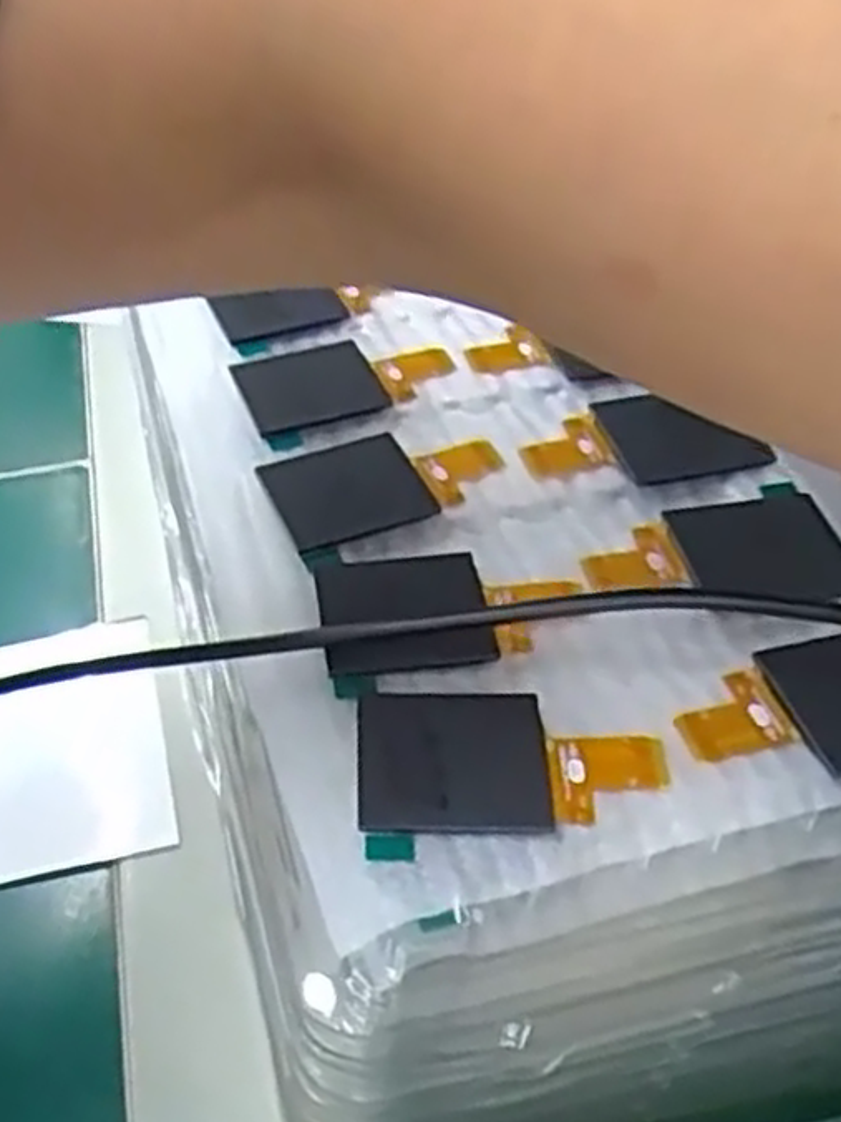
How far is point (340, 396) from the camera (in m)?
0.265
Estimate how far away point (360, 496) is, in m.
0.240
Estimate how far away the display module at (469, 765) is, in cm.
19.5
